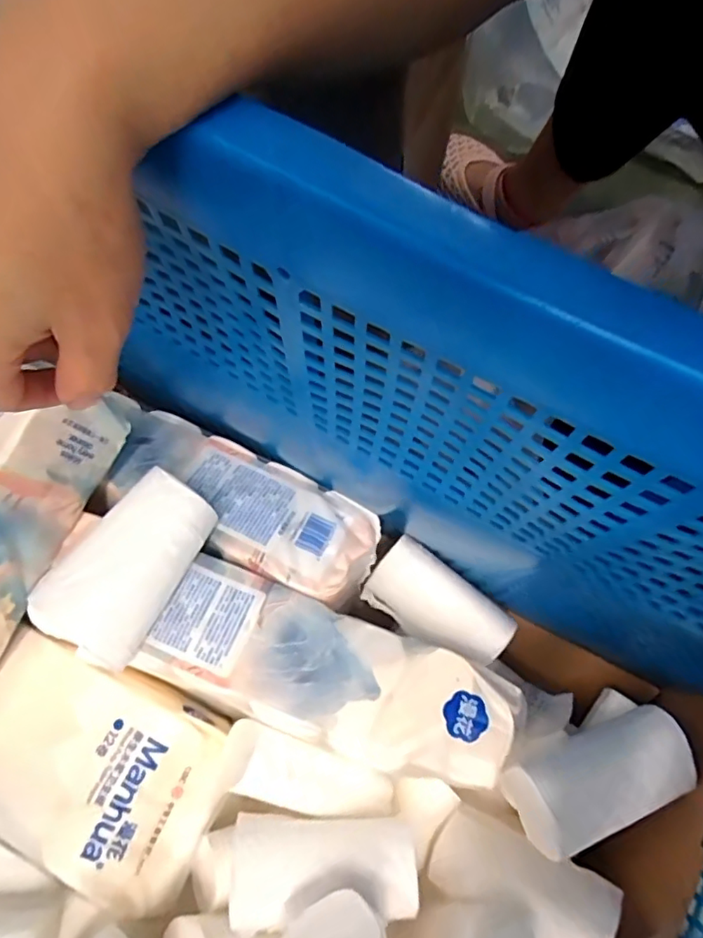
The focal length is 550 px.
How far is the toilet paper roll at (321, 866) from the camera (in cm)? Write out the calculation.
Edge pixels: (231, 874), (418, 874)
Physical span ≈ 13.6 cm
Span in pixels = 418 − 231 = 187 px
Distance from the camera = focal length × physical span ÷ span in pixels = 550 × 13.6 ÷ 187 = 40.0 cm
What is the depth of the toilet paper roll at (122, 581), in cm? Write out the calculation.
Edge pixels: (178, 481), (70, 644)
Physical span ≈ 14.8 cm
Span in pixels = √((178 − 70)² + (644 − 481)²) = 196 px
Distance from the camera = focal length × physical span ÷ span in pixels = 550 × 14.8 ÷ 196 = 41.5 cm
